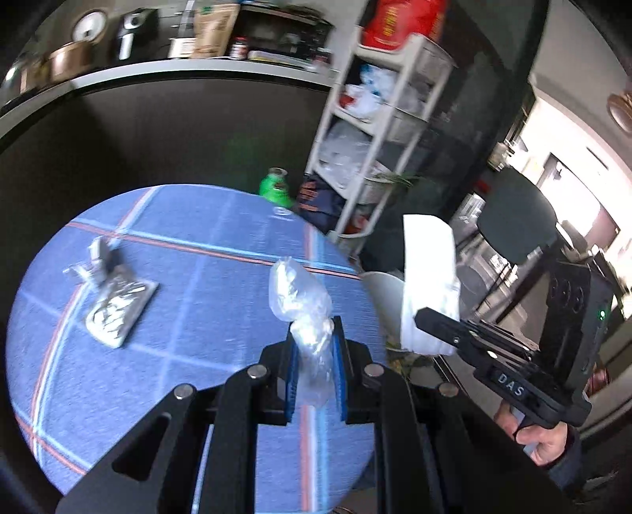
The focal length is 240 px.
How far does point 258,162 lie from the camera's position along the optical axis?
1116 mm

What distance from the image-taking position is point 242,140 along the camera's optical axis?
0.98 meters

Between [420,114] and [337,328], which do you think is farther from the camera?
[420,114]

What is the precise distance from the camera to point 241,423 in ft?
0.18

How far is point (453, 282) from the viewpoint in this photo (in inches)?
6.29

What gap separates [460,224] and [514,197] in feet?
4.54

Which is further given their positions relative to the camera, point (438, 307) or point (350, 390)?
point (438, 307)

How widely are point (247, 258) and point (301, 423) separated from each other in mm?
223

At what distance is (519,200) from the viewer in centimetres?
95.2

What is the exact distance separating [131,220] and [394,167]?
947 mm

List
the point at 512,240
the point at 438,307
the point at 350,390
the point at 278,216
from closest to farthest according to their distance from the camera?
the point at 350,390 < the point at 438,307 < the point at 278,216 < the point at 512,240

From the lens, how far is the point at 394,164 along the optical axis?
925 mm

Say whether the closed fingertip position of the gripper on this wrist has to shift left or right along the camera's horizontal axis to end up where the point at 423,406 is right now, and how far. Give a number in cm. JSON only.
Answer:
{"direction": "right", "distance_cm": 3.6}

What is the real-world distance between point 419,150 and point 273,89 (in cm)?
68.0

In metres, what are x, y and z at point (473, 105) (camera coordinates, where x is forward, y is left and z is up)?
(0.578, -0.543, 0.544)

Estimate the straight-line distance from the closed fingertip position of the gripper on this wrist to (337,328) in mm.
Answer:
23

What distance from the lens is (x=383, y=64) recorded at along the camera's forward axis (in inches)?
24.76

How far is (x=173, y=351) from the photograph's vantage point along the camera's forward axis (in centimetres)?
21.1

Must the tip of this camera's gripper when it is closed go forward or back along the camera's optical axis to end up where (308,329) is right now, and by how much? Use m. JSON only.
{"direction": "back", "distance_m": 0.022}

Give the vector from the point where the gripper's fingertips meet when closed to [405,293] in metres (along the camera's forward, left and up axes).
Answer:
(0.049, -0.070, 0.011)

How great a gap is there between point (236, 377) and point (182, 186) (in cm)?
43.5

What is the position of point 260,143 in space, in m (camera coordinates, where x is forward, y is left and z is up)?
(1.042, 0.271, 0.571)

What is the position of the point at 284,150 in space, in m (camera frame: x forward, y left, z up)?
(1.139, 0.164, 0.570)

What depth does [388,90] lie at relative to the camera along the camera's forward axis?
0.65 metres

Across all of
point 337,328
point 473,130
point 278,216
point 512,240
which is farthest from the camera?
point 512,240

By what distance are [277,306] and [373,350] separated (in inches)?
8.10

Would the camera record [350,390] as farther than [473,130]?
No
